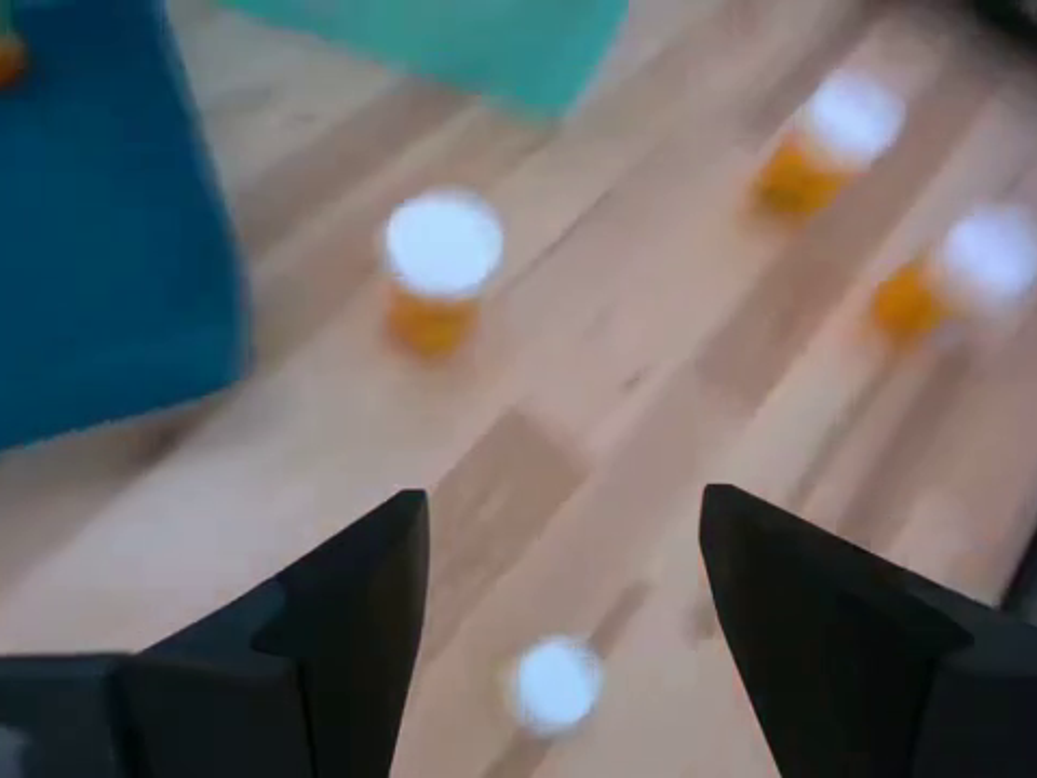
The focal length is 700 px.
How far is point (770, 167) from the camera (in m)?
0.39
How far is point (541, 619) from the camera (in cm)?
29.3
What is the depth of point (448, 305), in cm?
27.4
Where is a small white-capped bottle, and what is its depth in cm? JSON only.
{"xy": [554, 683], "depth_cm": 22.5}
